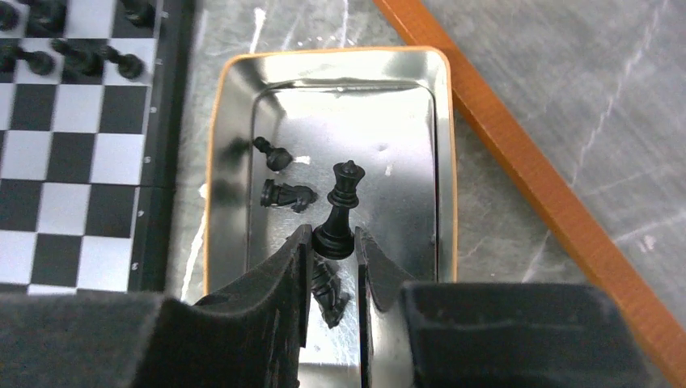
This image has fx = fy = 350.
[INFO] point 369,136 camera distance: 216 mm
[INFO] point 25,128 z-depth: 226 mm
[INFO] farther one between point 502,153 and point 91,36: Point 91,36
[INFO] point-to-point distance point 537,259–point 590,182: 55 mm
[INFO] point 91,36 → point 502,153 length: 267 mm
